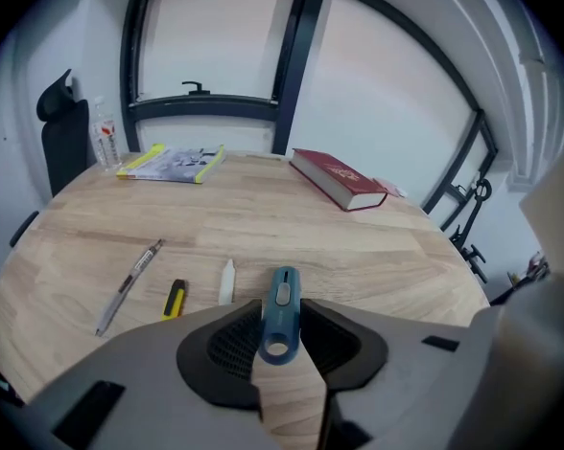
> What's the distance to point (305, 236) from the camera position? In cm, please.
23.1cm
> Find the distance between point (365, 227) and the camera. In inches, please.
11.4in
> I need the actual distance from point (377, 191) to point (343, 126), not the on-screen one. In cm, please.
61.5cm
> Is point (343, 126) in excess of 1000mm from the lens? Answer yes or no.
No
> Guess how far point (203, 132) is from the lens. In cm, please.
69.1cm
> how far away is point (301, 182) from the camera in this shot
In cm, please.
38.3cm
